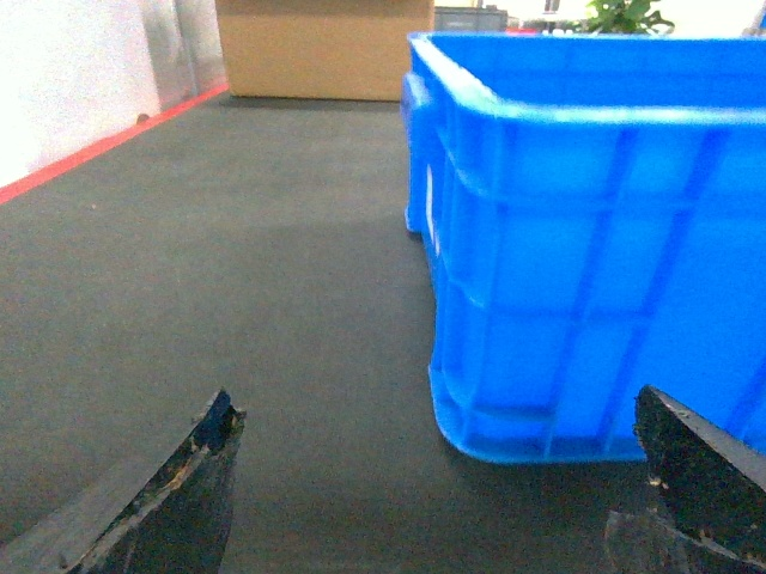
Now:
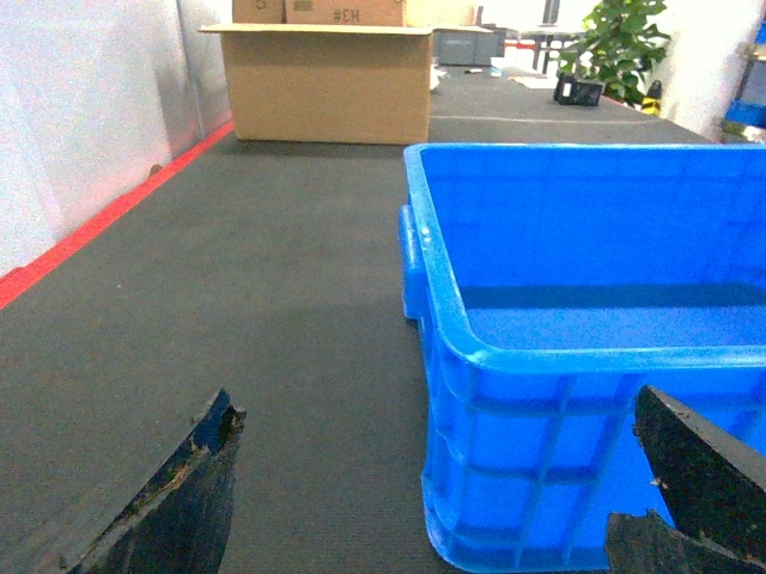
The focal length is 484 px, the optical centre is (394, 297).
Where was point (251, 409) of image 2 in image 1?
[233, 310]
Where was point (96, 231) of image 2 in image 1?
[74, 164]
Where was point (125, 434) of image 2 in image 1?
[86, 332]
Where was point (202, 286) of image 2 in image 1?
[186, 207]
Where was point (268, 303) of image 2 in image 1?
[257, 221]
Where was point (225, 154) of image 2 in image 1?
[218, 107]
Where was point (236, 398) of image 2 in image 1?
[216, 301]
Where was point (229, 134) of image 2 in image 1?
[223, 93]
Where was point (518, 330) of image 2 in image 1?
hidden
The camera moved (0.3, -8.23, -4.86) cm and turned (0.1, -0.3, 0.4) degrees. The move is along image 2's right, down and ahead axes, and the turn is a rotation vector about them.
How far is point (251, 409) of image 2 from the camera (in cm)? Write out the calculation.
Match in image 1: (233, 310)
Lens distortion: small
Without the rotation = (233, 310) rotated by (-0.1, 0.3, -0.4) degrees = (236, 312)
Disparity in y = 312 - 409 = -97 px
Pixels from centre = 312 - 297 = 15 px
Depth = (focal length × move down - pixels from centre × move ahead) / disparity = (484 × (-8.23) - 15 × (-4.86)) / (-97) = (-3983.32 - (-72.9)) / (-97) = -3910.42 / (-97) = 40.3 cm
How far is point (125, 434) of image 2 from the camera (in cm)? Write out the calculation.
Match in image 1: (86, 332)
Lens distortion: small
Without the rotation = (86, 332) rotated by (-0.1, 0.3, -0.4) degrees = (90, 335)
Disparity in y = 335 - 434 = -99 px
Pixels from centre = 335 - 297 = 38 px
Depth = (focal length × move down - pixels from centre × move ahead) / disparity = (484 × (-8.23) - 38 × (-4.86)) / (-99) = (-3983.32 - (-184.68)) / (-99) = -3798.64 / (-99) = 38.4 cm
